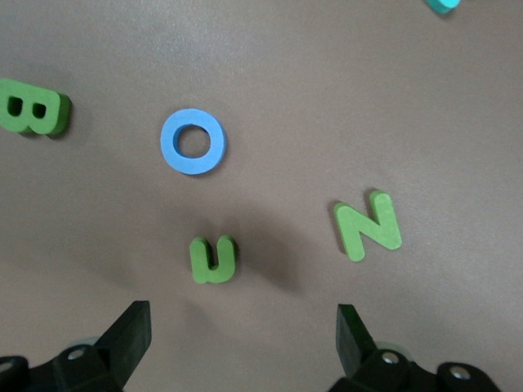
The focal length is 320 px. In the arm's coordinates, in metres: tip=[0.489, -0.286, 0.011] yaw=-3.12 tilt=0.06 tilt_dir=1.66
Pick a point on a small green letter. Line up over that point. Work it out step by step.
Small green letter: at (29, 108)
Where the gripper would land: (245, 304)
Offset right in the image: about -0.104 m
Offset up in the image: about 0.110 m
Image right, in the arm's axes = (cos(yaw), sin(yaw)) = (cos(-3.12), sin(-3.12)) = (-1.000, -0.022)
Image up, in the arm's axes = (-sin(yaw), cos(yaw)) = (0.022, -1.000)
Move = offset right * image right + offset up * image up = -0.104 * (-1.000, -0.022) + 0.110 * (0.022, -1.000) = (0.106, -0.108) m
New position = tip + move = (0.489, -0.286) + (0.106, -0.108) = (0.595, -0.394) m
Distance to move = sqrt(0.106^2 + (-0.108)^2) = 0.151 m
Already lined up (within 0.02 m)? 0.151 >= 0.02, so no
